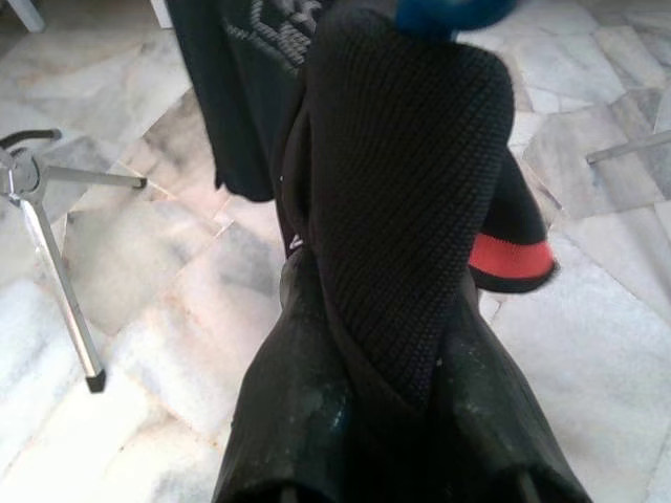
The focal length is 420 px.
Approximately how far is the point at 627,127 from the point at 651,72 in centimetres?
28.4

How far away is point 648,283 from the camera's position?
835 mm

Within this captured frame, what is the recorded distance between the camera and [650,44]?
4.234 feet

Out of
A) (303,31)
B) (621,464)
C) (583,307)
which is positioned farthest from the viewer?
(583,307)

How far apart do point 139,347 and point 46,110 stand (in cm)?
74.6

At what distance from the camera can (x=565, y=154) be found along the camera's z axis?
40.30 inches

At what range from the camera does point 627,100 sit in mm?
1145

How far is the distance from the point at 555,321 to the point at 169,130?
967mm

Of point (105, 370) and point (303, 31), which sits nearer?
point (303, 31)

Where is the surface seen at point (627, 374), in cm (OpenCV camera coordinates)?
(51.4, 21.5, 73.9)

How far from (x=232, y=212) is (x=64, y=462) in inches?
20.66

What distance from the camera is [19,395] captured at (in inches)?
27.30

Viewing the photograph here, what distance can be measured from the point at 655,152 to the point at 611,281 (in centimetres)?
43.8

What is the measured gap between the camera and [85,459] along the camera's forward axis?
2.131 ft

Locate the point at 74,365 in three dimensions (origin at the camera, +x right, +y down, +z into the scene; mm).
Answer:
(-453, 194, 720)

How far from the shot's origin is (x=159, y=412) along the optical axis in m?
0.686

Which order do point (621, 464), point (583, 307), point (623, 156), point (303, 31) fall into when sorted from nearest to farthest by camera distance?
point (303, 31) < point (621, 464) < point (583, 307) < point (623, 156)

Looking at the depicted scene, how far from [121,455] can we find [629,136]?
1.313 metres

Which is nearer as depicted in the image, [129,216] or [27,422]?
[27,422]

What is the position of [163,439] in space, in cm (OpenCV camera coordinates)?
(-27.7, 29.8, 66.6)

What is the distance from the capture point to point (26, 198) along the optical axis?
60.0 cm

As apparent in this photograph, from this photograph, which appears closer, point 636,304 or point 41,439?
point 41,439

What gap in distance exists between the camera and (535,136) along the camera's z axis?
1058mm
